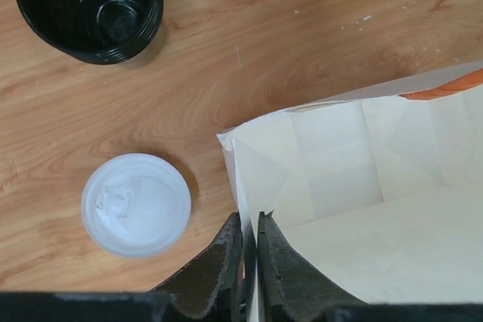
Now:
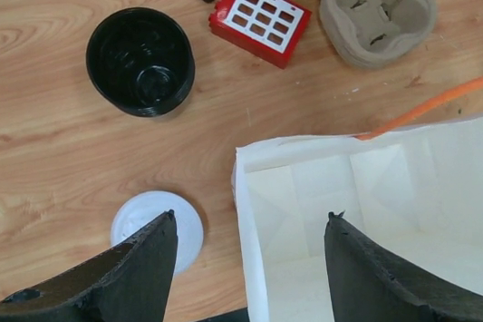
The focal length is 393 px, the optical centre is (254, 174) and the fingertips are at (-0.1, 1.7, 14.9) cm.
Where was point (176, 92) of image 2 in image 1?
[141, 32]
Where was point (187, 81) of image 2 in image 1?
[151, 16]
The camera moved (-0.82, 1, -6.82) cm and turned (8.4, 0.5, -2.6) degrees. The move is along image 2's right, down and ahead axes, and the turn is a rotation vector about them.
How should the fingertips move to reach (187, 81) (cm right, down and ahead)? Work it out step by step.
Same point in image 1: (151, 16)
Lens distortion: small
With the camera's turn undone = (151, 16) rotated by (-8.4, -0.5, 2.6) degrees = (158, 75)
Shift in x = 158 − 187 = -29 px
Pixels from centre = 158 − 254 = -96 px
Depth = (focal length × move right − pixels from centre × move ahead) ÷ shift = (393 × (-0.82) − (-96) × (-6.82)) ÷ (-29) = (-322.26 − 654.72) ÷ (-29) = -976.98 ÷ (-29) = 33.7 cm
Right of the camera = (x − centre x) × depth ÷ focal length = (187 − 254) × 33.7 ÷ 393 = -5.7 cm
Down from the camera = (y − centre y) × depth ÷ focal length = (81 − 174) × 33.7 ÷ 393 = -8.0 cm
From the fingertips = (right, down, depth) − fingertips = (-5.7, -8.0, 33.7) − (-0.1, 1.7, 14.9) = (-5.6, -9.7, 18.8) cm
If I closed now, would that point be between the fingertips? no
